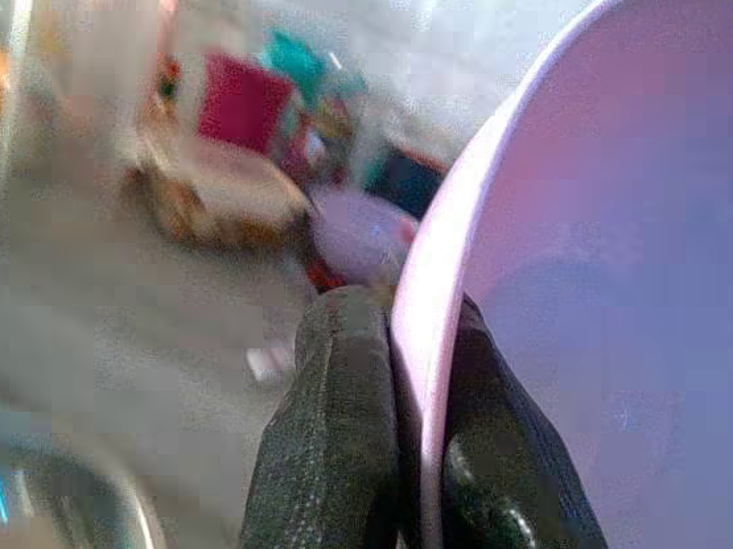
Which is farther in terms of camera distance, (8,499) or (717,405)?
(8,499)

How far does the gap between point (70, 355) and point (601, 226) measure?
277 mm

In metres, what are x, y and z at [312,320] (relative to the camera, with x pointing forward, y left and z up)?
(0.079, 0.008, -0.007)

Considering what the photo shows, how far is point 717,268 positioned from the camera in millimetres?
142

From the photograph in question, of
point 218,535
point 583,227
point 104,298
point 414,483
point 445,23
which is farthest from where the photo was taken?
point 445,23

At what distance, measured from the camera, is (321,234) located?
520mm

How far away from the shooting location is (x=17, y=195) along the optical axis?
1.222 feet

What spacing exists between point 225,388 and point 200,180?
199 millimetres

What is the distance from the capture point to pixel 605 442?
144 mm

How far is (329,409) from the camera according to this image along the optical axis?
0.199ft

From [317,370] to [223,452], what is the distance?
0.230 m

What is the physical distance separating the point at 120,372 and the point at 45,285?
0.097 metres

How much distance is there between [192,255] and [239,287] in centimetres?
5.6

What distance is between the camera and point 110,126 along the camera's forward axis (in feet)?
1.198

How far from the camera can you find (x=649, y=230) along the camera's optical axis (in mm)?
136

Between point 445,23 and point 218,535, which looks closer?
point 218,535

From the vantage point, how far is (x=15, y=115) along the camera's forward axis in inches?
13.48

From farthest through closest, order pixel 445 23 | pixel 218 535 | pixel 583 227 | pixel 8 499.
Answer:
pixel 445 23
pixel 218 535
pixel 8 499
pixel 583 227

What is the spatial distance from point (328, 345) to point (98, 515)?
168 mm

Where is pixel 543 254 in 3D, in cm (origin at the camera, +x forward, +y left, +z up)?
(12.8, -4.2, 0.5)

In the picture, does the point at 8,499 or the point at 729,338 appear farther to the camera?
the point at 8,499

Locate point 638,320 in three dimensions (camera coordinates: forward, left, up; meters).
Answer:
(0.142, -0.071, -0.012)

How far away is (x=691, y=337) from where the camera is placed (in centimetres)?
14.7
